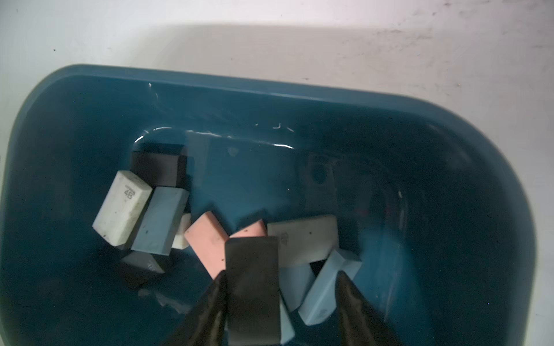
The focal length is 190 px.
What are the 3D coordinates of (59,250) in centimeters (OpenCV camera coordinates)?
(-15.0, 5.0, 13.3)

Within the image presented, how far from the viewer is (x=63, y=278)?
0.440 feet

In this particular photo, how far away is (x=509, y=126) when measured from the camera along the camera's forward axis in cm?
11.7

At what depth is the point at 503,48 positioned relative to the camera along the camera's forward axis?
0.387 feet

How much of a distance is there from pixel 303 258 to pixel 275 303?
0.04 meters

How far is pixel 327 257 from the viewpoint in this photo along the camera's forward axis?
0.12 meters

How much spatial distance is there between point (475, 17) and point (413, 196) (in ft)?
0.37

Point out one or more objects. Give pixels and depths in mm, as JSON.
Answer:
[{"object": "storage box", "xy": [450, 210], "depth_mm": 88}, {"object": "dark eraser", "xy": [252, 269], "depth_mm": 85}]

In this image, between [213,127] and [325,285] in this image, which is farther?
[213,127]

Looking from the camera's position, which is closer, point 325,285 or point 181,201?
point 325,285

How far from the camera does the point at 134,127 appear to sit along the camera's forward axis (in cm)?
15.3

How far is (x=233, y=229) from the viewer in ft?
0.49

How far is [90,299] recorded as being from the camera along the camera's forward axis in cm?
14.2

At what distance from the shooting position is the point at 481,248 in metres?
0.07

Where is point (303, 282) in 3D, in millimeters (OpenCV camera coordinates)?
(16, 66, 124)

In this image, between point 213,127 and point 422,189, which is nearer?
point 422,189

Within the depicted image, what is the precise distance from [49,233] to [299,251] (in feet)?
0.54
